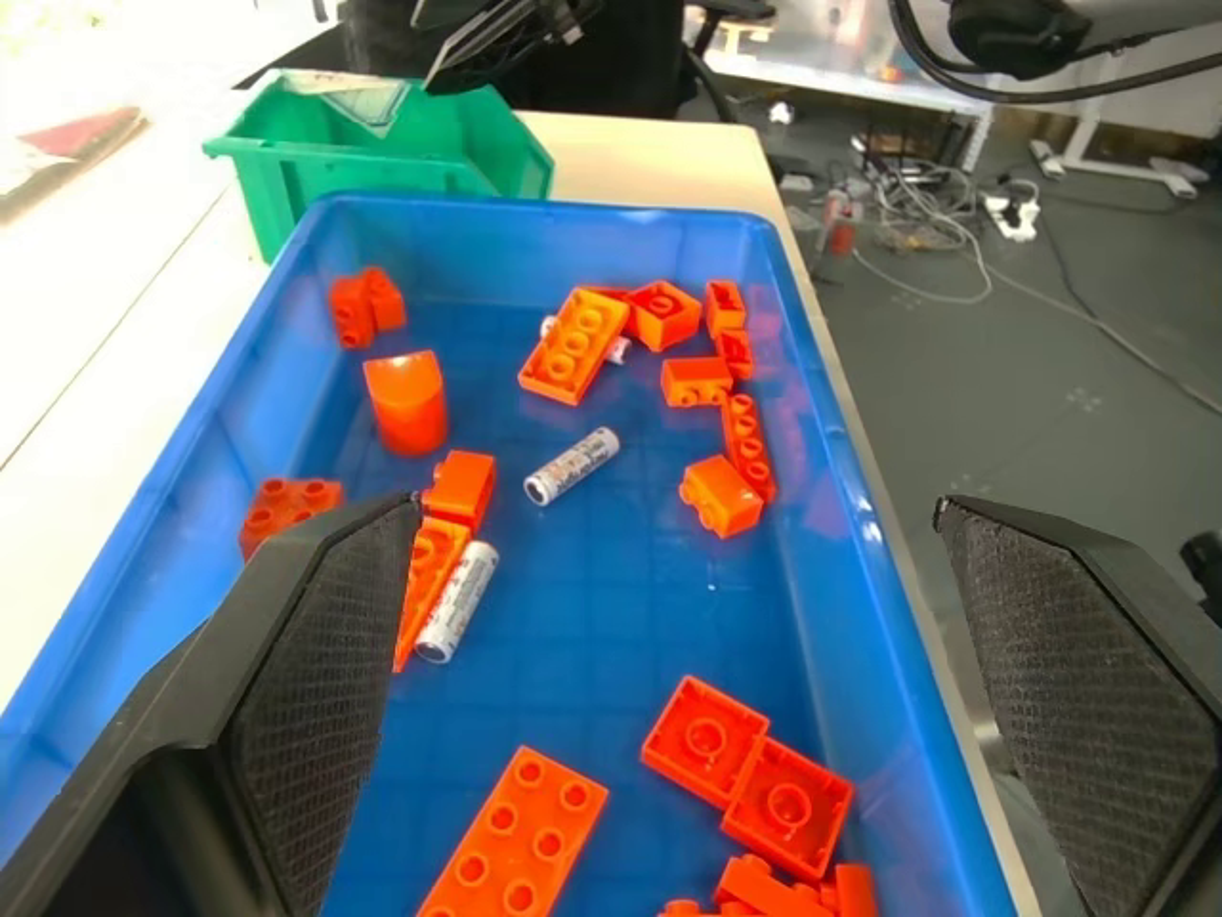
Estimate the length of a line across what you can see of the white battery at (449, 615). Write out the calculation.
Physical size ≈ 4.5 cm
Opposite edges: (427, 660), (487, 545)
Apparent size = √((487 − 427)² + (660 − 545)²) = 130 px
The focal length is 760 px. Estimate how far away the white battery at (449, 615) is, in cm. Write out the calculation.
Depth = focal length × physical size ÷ apparent size = 760 × 4.5 ÷ 130 = 26.3 cm
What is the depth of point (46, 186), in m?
0.496
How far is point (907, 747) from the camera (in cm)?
19.1
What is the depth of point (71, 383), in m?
0.354
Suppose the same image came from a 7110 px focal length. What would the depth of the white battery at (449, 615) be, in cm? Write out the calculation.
Depth = focal length × physical size ÷ apparent size = 7110 × 4.5 ÷ 130 = 246.1 cm
